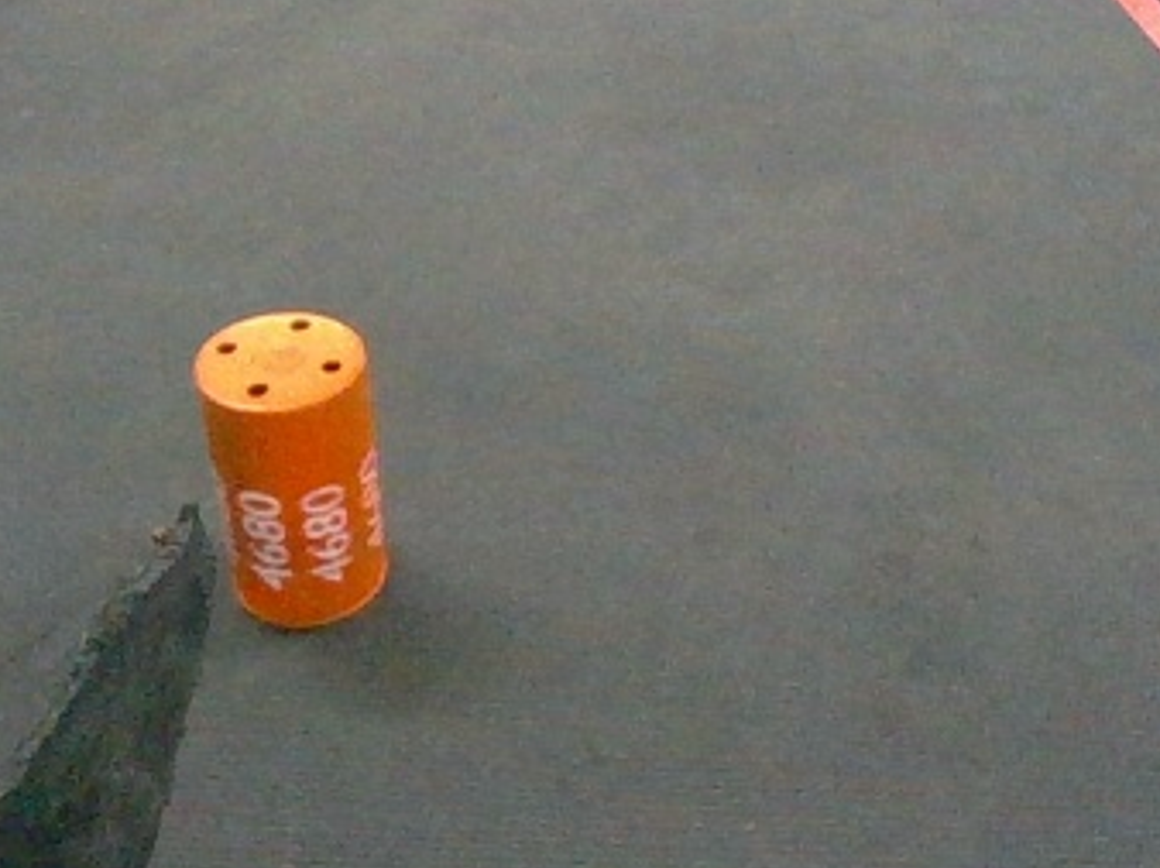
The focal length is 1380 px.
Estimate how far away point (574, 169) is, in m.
0.653
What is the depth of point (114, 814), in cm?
8.5
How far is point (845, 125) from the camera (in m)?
0.708
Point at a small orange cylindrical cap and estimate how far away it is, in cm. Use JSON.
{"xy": [286, 399], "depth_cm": 35.2}
